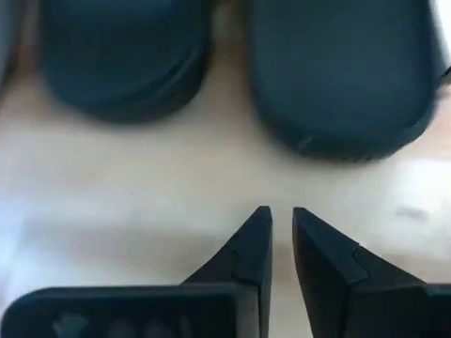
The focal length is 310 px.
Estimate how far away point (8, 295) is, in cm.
13.5
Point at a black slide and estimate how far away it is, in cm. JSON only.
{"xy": [124, 48], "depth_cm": 13.9}
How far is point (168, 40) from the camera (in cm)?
13.9
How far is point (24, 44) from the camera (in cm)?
16.1
